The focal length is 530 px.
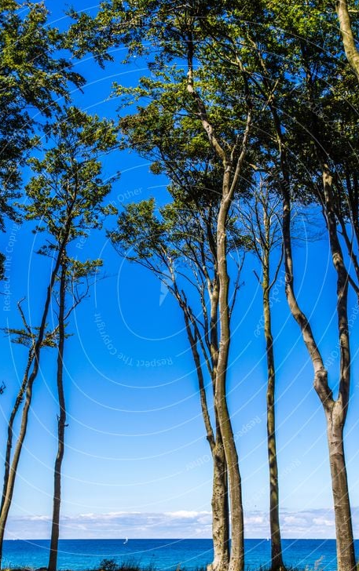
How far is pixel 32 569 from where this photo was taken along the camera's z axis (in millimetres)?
24190

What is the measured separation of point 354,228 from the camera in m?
17.4

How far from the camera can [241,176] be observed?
19.6m

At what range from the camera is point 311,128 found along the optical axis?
52.5 feet

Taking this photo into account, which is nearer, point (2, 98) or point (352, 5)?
point (352, 5)

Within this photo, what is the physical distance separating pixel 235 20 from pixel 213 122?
137 inches

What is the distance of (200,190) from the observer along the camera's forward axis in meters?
20.2

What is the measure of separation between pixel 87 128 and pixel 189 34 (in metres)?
6.70

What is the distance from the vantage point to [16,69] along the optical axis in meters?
16.1

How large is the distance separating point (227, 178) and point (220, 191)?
6844mm

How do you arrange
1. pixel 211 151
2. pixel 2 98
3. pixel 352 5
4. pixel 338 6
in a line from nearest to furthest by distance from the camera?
pixel 338 6 → pixel 352 5 → pixel 2 98 → pixel 211 151

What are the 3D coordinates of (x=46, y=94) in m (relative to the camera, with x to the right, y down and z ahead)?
(-4.37, -6.28, 17.49)

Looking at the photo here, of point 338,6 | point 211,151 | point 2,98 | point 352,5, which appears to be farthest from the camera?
point 211,151

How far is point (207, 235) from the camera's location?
1991 cm

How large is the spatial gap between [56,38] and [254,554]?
7387cm

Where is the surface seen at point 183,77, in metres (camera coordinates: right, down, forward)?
(0.11, -6.31, 16.23)

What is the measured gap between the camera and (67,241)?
20.2 meters

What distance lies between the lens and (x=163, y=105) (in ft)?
57.5

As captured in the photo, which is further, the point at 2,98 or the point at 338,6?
the point at 2,98

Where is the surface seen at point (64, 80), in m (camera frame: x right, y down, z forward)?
(-3.79, -6.73, 17.46)

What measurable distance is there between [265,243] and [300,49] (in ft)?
23.6

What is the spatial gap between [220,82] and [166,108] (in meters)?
2.31

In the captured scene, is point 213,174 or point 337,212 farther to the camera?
point 213,174
